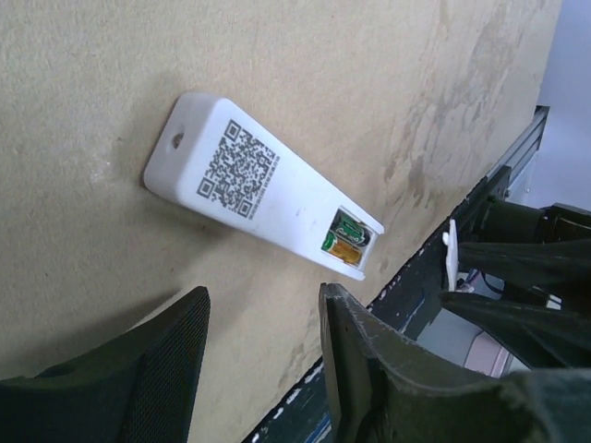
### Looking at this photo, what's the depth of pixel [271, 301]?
Approx. 0.205 metres

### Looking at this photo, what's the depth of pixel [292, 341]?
Approx. 0.234 metres

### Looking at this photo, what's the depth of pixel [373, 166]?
Approx. 0.247 metres

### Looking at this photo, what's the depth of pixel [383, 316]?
Approx. 0.334 metres

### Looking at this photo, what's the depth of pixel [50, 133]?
Approx. 0.103 metres

